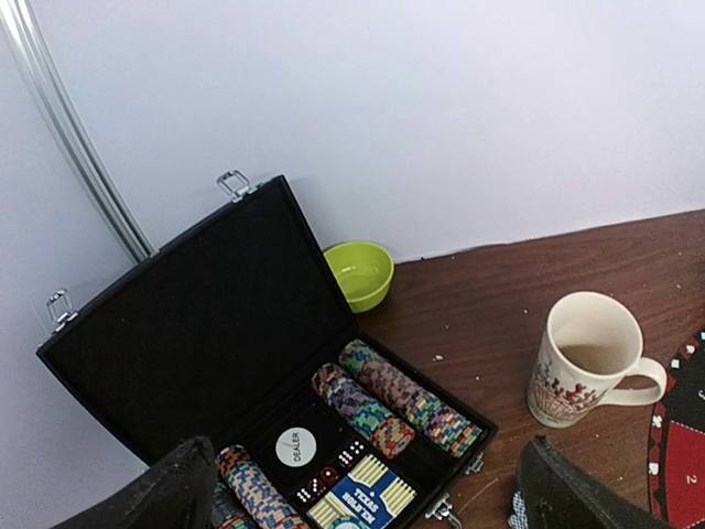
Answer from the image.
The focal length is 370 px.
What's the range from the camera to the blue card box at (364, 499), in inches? 12.3
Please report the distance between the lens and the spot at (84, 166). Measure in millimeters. 389
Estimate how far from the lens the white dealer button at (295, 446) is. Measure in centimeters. 37.9
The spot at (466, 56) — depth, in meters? 0.374
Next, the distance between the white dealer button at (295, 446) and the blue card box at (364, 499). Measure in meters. 0.104
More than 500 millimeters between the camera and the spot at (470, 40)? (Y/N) N
